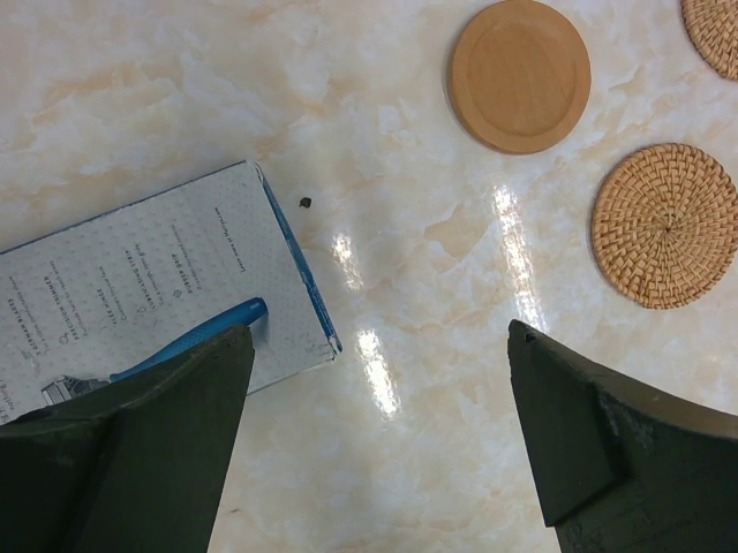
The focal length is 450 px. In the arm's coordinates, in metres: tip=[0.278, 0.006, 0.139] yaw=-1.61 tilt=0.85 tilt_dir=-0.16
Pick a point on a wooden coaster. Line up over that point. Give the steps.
Wooden coaster: at (519, 72)
Spot straight below the gripper: (353, 302)
Error right in the image ~ 0.101 m
Error up in the image ~ 0.139 m
Image right, in the arm's axes = (cos(yaw), sin(yaw)) = (cos(-1.61), sin(-1.61)) = (-0.039, -0.999)
Image up, in the arm's axes = (-sin(yaw), cos(yaw)) = (0.999, -0.039)
Move = error right * image right + error up * image up = 0.101 * (-0.039, -0.999) + 0.139 * (0.999, -0.039) = (0.135, -0.106) m
New position = tip + move = (0.278, 0.006) + (0.135, -0.106) = (0.413, -0.100) m
Distance to move = sqrt(0.135**2 + (-0.106)**2) = 0.172 m
Lined up already (within 0.02 m)? 0.172 >= 0.02, so no
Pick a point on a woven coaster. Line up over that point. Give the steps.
Woven coaster: at (664, 218)
Spot straight below the gripper: (353, 302)
Error right in the image ~ 0.204 m
Error up in the image ~ 0.052 m
Image right, in the arm's axes = (cos(yaw), sin(yaw)) = (cos(-1.61), sin(-1.61)) = (-0.039, -0.999)
Image up, in the arm's axes = (-sin(yaw), cos(yaw)) = (0.999, -0.039)
Move = error right * image right + error up * image up = 0.204 * (-0.039, -0.999) + 0.052 * (0.999, -0.039) = (0.044, -0.206) m
New position = tip + move = (0.278, 0.006) + (0.044, -0.206) = (0.322, -0.200) m
Distance to move = sqrt(0.044**2 + (-0.206)**2) = 0.211 m
Lined up already (within 0.02 m)? 0.211 >= 0.02, so no
